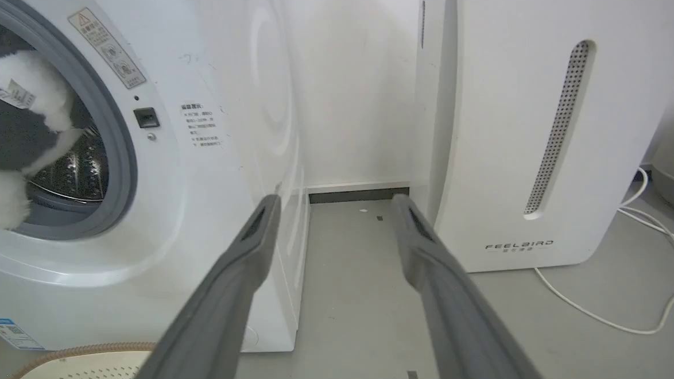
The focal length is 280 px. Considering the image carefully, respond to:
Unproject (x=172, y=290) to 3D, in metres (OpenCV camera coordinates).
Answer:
(-0.252, 0.155, 0.425)

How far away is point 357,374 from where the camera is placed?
20.17 inches

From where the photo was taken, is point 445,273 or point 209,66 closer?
point 445,273

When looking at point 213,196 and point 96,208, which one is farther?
point 96,208

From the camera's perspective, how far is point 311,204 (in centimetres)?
99.8

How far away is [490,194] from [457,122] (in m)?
0.166

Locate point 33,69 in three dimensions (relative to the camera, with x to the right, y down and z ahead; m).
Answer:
(-0.316, -0.125, 0.270)

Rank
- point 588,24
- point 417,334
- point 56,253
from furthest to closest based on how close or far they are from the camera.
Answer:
point 417,334 → point 56,253 → point 588,24

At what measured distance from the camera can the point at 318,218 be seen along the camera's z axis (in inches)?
36.25

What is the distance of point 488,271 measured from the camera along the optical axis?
68.3 cm

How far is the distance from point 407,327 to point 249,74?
1.805 ft

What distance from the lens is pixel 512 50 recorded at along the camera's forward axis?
0.391 meters

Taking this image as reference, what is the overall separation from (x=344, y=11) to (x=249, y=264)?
0.761m

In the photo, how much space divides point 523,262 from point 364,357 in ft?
1.373

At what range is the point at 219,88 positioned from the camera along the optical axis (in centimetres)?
27.1

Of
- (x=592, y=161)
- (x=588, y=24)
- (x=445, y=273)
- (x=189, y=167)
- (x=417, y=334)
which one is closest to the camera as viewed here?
(x=445, y=273)

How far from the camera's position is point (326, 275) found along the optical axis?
2.343 ft

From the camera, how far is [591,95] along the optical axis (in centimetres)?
42.1

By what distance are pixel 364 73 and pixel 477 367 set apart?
0.786 meters

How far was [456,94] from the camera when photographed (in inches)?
17.45

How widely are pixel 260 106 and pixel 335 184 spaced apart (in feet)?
1.836

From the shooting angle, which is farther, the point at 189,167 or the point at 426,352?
the point at 426,352

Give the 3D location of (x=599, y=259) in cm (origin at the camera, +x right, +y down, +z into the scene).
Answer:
(64.0, 17.1, 68.1)
